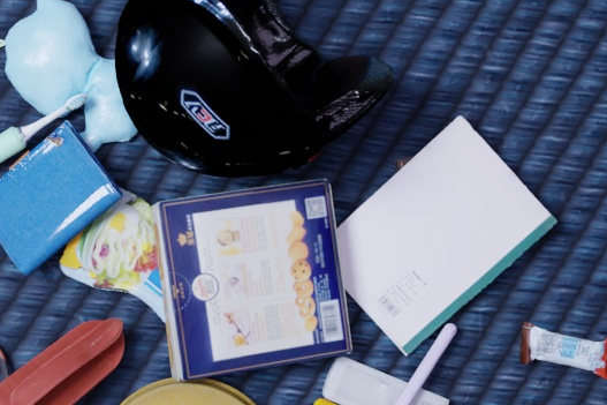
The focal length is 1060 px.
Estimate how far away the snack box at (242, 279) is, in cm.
106.5
